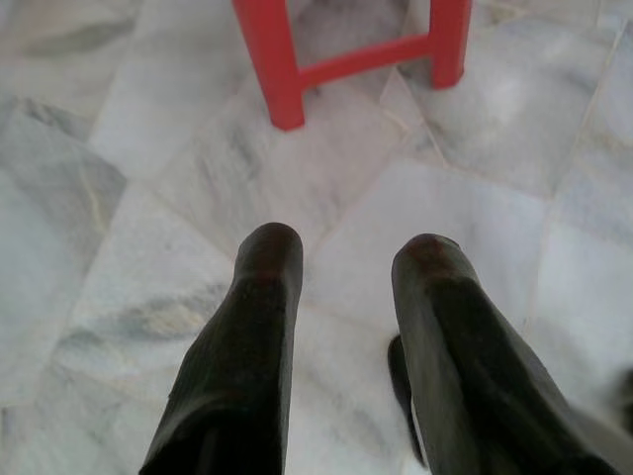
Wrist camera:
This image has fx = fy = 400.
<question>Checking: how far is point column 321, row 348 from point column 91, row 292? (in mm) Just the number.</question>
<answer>435</answer>
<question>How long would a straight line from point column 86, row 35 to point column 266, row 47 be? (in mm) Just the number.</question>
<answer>583</answer>
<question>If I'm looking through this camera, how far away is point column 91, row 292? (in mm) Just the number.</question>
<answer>731</answer>
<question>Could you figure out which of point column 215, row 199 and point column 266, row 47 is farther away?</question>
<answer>point column 215, row 199</answer>
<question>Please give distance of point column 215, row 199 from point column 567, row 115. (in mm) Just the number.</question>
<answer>614</answer>
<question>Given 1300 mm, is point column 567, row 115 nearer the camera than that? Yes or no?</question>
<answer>Yes.</answer>
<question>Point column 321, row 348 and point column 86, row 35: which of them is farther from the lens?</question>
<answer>point column 86, row 35</answer>
